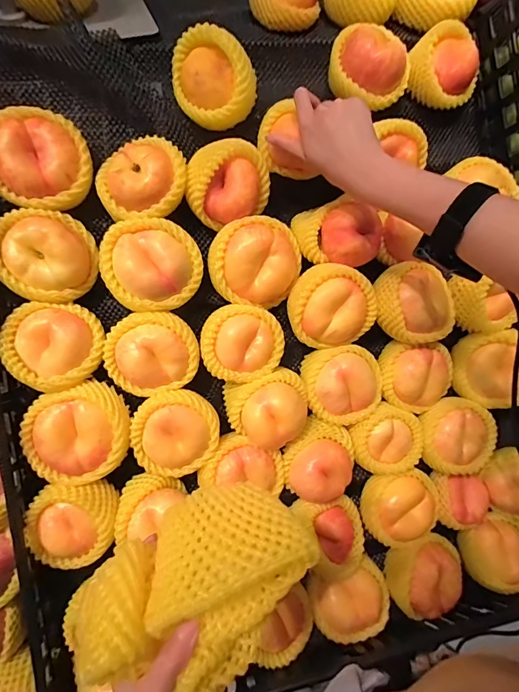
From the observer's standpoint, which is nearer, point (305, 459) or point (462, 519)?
point (305, 459)

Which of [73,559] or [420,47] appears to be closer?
[73,559]

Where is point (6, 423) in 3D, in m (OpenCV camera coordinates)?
(-0.285, 0.087, 0.413)

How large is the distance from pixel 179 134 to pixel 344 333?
316 millimetres

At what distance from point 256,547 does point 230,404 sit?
0.794 ft

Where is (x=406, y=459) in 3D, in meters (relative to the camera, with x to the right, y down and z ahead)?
(0.196, 0.151, 0.490)

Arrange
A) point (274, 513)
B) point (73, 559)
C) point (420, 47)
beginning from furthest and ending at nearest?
point (420, 47) > point (73, 559) > point (274, 513)

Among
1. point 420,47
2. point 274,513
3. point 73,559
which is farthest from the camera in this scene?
point 420,47

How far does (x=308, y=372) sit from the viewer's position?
1.563 ft

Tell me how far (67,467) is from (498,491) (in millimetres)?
571

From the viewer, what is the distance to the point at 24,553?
39.9 centimetres

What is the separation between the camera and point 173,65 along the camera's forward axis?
43.4 cm

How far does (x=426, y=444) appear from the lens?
0.496 meters

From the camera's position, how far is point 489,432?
1.656ft

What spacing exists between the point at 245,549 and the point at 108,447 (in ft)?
0.814

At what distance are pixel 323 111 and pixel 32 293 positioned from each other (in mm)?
363

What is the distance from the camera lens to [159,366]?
0.421 metres

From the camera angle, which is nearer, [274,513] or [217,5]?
[274,513]

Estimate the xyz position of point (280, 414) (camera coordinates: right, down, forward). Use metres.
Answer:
(0.025, 0.081, 0.435)

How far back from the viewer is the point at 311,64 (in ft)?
1.624

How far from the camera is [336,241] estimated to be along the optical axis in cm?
43.9

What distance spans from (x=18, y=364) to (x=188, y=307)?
0.194 m

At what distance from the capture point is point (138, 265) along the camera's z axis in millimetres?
403
